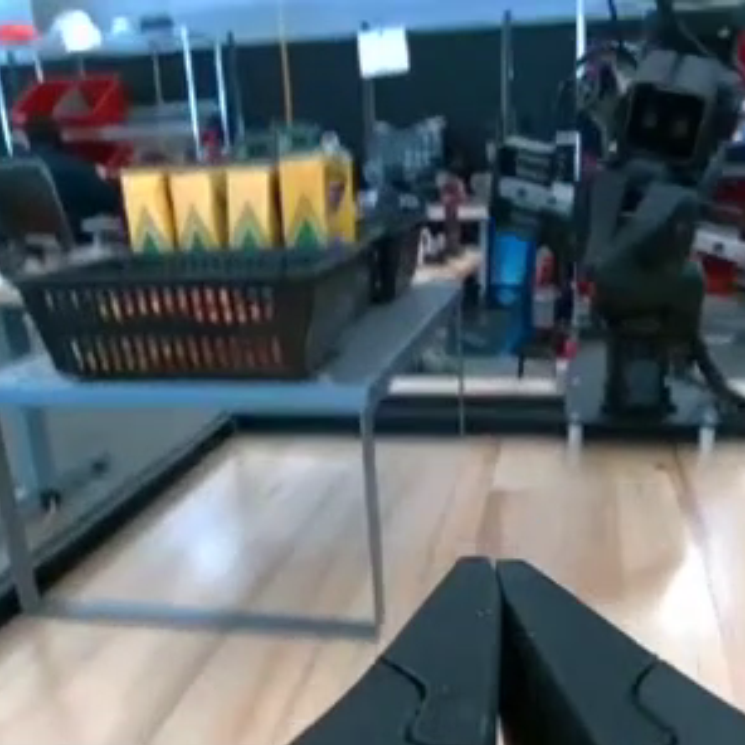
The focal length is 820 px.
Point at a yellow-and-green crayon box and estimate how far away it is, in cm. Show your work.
Position in the image: (250, 177)
Edges: (250, 165), (254, 248)
Span in the image = sqrt((254 - 250)^2 + (248 - 165)^2) = 83 px
Physical span: about 4.7 cm
Depth = focal length * physical span / span in the image = 820 * 4.7 / 83 = 46.4 cm
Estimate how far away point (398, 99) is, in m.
4.279
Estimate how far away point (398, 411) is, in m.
0.735
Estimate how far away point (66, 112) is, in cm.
448.7
